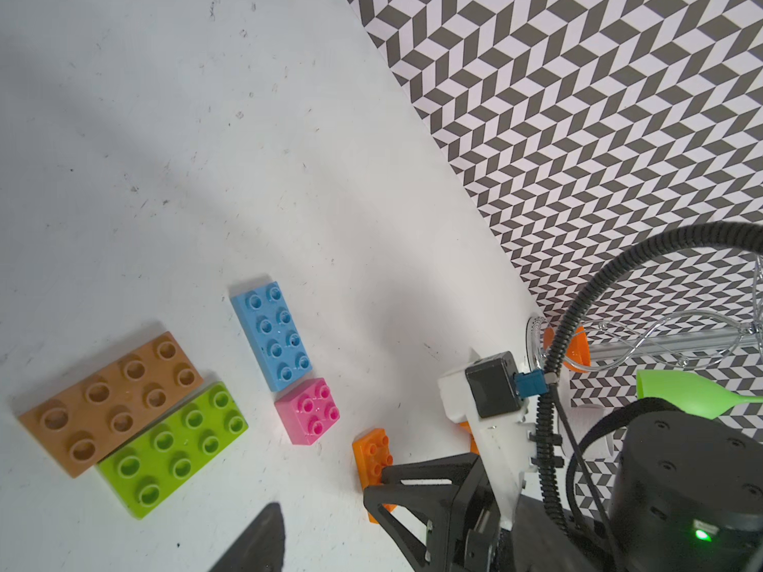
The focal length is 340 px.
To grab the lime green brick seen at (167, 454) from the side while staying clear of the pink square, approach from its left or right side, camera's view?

left

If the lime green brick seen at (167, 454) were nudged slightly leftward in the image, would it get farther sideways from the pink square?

yes

